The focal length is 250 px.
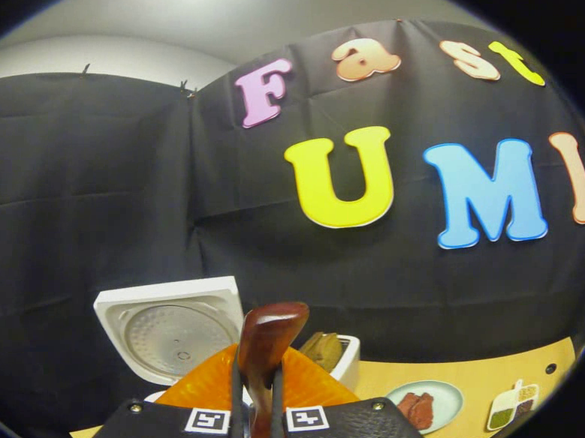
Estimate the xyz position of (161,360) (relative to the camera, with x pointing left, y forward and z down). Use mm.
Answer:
(206, 283, 261)

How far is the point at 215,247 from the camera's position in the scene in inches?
38.32

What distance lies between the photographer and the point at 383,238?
2.056ft

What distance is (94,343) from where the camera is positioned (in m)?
0.611

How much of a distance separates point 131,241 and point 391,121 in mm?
1044

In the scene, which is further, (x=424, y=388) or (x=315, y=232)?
(x=315, y=232)

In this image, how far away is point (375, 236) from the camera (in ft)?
2.092

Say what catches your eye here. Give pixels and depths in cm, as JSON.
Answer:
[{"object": "wooden spoon", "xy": [264, 350], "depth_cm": 8.3}, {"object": "rice cooker", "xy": [169, 328], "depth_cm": 28.6}]

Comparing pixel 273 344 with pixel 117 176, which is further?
pixel 117 176

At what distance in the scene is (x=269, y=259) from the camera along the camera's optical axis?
820 mm

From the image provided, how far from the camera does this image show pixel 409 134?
1.893ft

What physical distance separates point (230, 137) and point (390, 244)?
0.754m

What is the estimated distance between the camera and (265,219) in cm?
83.0

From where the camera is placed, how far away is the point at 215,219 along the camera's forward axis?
974mm

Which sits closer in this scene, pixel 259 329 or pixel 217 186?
pixel 259 329

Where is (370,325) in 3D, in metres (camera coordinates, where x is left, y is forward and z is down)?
(-0.249, 0.634, 0.353)

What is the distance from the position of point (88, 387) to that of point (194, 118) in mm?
1570

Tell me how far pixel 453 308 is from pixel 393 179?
0.435 metres
